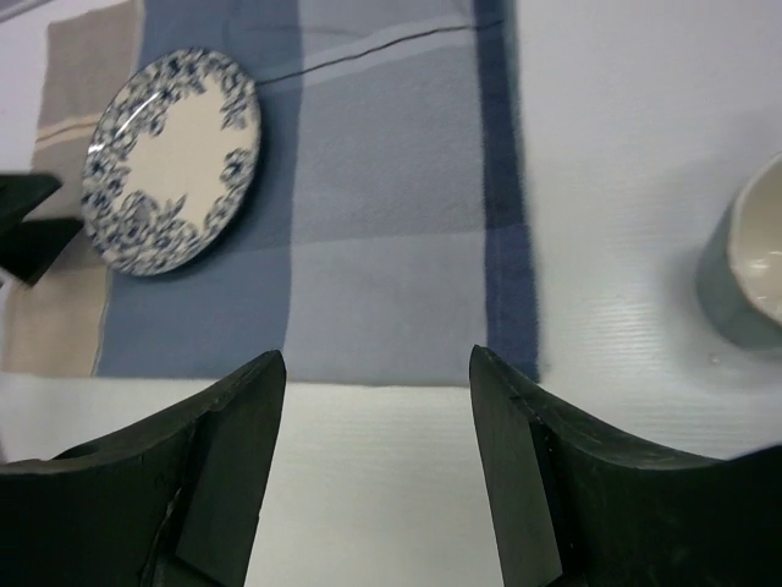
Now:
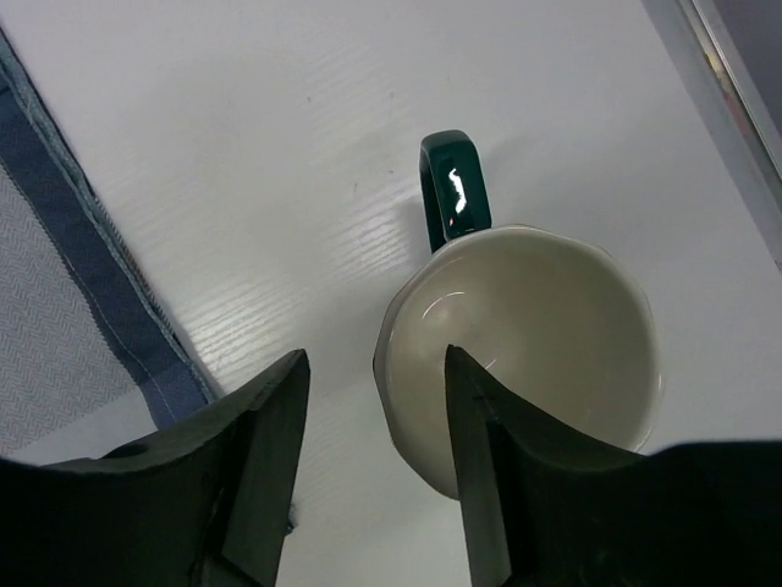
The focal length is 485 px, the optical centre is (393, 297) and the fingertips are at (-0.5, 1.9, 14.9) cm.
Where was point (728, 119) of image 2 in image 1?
out of view
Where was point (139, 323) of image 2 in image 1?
[509, 187]
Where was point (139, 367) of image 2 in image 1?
[492, 218]
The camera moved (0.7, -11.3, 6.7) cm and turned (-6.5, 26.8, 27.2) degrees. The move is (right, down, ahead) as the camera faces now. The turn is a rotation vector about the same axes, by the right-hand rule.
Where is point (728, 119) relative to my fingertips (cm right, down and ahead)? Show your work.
Same point in image 1: out of view, so can't triangulate
Estimated depth ≈ 25.7 cm
Right of the camera ≈ 18.1 cm
Down from the camera ≈ -9.6 cm
From the fingertips = (right, down, depth) - fingertips = (18.1, -9.6, 25.7) - (-0.5, 1.9, 14.9) = (18.6, -11.5, 10.8) cm
Would the fingertips close on that exact spot? no
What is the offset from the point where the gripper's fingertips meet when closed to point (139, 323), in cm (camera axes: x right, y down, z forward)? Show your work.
Same point in image 1: (509, 187)
Lens distortion: small
Without the rotation = (509, 187) rotated by (6.5, -26.8, -27.2) degrees = (204, 137)
Parallax in y = 137 - 323 = -186 px
Pixels from centre = 137 - 297 = -160 px
Depth = (focal length × move down - pixels from centre × move ahead) / parallax = (485 × (-11.3) - (-160) × 6.7) / (-186) = (-5480.5 - (-1072)) / (-186) = -4408.5 / (-186) = 23.7 cm
Right of the camera = (x - centre x) × depth / focal length = (139 - 393) × 23.7 / 485 = -12.4 cm
Down from the camera = (y - centre y) × depth / focal length = (323 - 297) × 23.7 / 485 = 1.3 cm
From the fingertips = (right, down, depth) - fingertips = (-12.4, 1.3, 23.7) - (-0.5, 1.9, 14.9) = (-11.9, -0.6, 8.8) cm
Would the fingertips close on that exact spot? no
